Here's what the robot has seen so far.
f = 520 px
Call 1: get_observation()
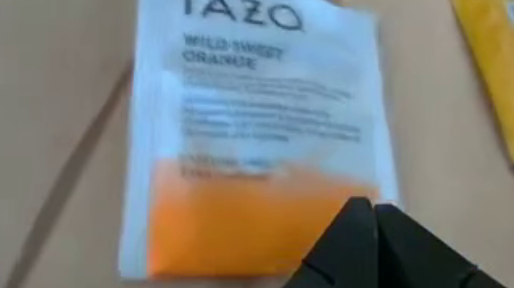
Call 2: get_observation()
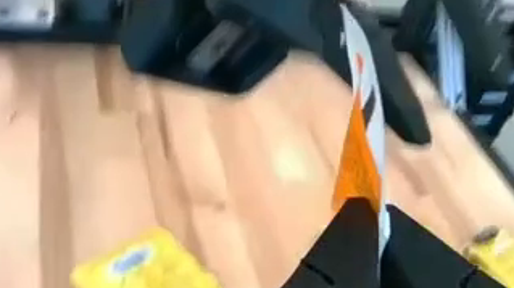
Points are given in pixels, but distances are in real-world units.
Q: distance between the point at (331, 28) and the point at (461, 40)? 41 mm
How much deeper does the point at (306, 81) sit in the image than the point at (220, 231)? 159 mm
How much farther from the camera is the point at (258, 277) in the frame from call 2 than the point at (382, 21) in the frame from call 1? 204 mm
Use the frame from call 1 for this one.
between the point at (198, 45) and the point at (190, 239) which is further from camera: the point at (198, 45)
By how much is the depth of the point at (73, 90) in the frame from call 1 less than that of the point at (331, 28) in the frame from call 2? 30 mm
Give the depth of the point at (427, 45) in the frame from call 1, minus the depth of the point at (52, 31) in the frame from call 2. -337 mm
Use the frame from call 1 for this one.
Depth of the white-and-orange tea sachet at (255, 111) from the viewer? 134 mm
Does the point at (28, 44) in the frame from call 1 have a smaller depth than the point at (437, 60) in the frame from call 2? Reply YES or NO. YES
